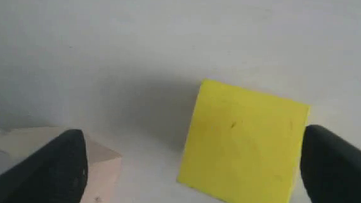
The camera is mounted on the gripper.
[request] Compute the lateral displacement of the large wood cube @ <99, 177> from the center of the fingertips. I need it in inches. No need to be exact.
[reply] 3 inches to the left.
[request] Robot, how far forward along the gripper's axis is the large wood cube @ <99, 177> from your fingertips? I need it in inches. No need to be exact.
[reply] Approx. 4 inches.
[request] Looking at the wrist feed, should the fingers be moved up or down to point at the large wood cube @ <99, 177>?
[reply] Down.
